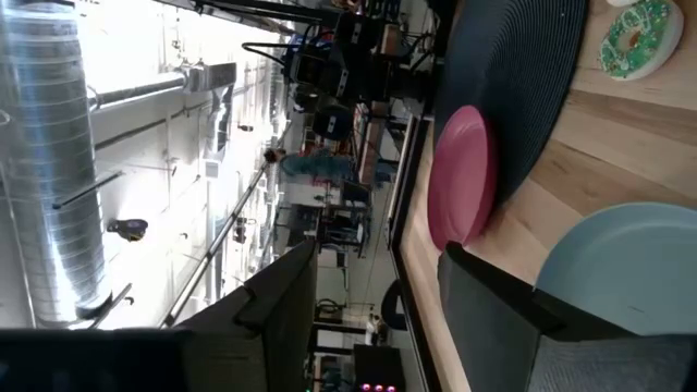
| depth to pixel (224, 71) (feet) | 16 |
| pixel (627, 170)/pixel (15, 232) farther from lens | pixel (15, 232) |
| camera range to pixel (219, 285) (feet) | 17 |
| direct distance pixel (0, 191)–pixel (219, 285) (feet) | 10 |
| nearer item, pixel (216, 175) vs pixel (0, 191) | pixel (0, 191) |
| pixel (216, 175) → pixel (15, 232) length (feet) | 9 |
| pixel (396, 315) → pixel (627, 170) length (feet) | 2 |
